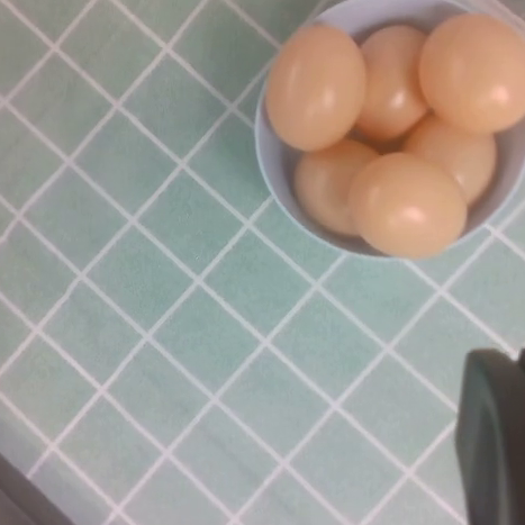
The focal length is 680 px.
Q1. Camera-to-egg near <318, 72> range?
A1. Roughly 29cm

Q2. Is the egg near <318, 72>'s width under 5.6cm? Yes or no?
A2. Yes

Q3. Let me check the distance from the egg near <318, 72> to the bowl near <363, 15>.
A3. Roughly 5cm

